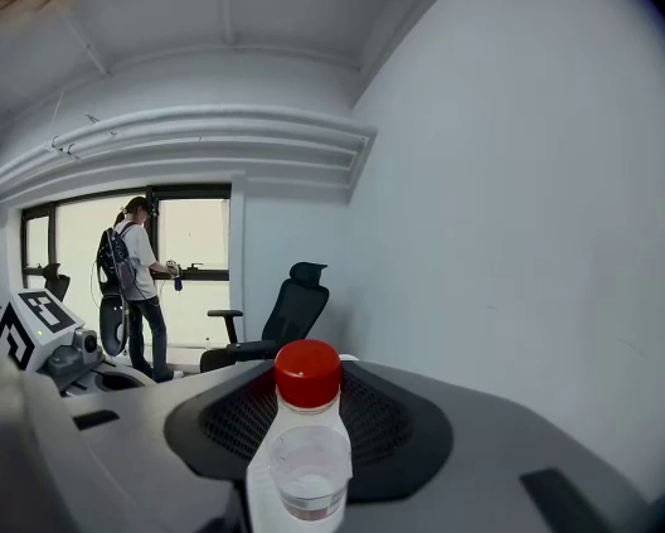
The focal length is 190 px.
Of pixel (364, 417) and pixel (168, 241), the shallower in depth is pixel (364, 417).
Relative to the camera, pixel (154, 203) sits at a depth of 1.33 metres.
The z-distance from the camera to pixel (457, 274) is 0.69 metres.
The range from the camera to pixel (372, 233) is 1.29 metres.
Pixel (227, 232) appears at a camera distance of 1.62 metres.
